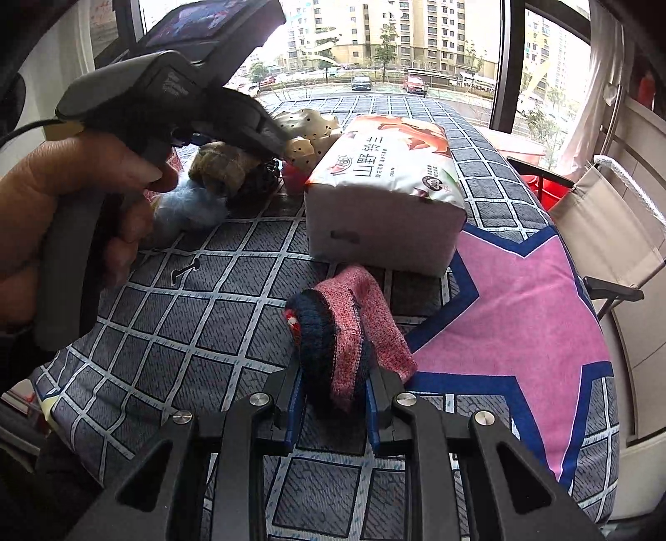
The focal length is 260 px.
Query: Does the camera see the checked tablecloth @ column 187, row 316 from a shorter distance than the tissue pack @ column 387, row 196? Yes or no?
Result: no
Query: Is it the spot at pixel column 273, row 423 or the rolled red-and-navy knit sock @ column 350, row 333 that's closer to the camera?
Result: the spot at pixel column 273, row 423
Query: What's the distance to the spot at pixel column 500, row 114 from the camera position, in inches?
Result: 29.4in
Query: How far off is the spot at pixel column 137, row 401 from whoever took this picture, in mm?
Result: 118mm
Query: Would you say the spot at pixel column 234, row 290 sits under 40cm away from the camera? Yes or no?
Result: yes
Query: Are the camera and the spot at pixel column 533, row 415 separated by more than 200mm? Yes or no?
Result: no
